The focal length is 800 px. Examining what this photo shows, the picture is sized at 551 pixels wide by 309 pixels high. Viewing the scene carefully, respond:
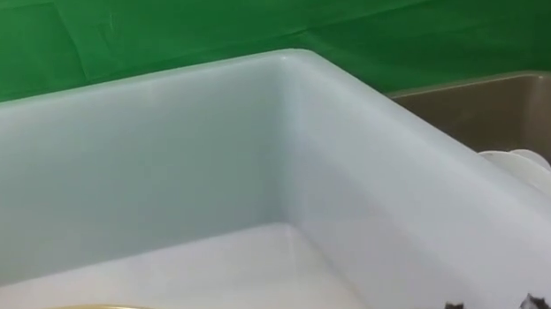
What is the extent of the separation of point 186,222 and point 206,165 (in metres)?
0.053

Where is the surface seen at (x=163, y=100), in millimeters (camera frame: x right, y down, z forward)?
(-88, -43, 623)

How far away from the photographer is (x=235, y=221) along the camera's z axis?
682 millimetres

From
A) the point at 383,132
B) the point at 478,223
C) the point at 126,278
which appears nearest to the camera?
the point at 478,223

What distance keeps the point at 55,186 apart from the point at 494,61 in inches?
16.45

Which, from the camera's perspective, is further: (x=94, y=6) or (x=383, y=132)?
(x=94, y=6)

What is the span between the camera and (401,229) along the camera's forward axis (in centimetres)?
51.4

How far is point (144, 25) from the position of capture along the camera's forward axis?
0.653 m

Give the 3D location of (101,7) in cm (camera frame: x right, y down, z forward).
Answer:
(-14.0, -11.9, 63.7)

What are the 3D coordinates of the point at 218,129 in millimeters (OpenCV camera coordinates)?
(-46, -21, 648)

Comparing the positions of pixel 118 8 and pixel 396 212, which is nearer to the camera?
pixel 396 212

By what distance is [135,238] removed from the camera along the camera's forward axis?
2.155 feet

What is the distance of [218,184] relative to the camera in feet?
2.179

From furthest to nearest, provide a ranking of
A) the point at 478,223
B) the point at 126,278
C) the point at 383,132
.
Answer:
1. the point at 126,278
2. the point at 383,132
3. the point at 478,223

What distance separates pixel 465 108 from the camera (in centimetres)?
74.8

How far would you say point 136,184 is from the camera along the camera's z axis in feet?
2.099

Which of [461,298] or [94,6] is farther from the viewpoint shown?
[94,6]

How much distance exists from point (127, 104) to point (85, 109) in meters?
0.033

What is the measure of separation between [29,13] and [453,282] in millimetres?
380

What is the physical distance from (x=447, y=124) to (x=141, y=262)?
305mm

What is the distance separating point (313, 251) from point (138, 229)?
14.5cm

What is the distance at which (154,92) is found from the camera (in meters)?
0.618

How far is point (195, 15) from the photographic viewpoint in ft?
2.177
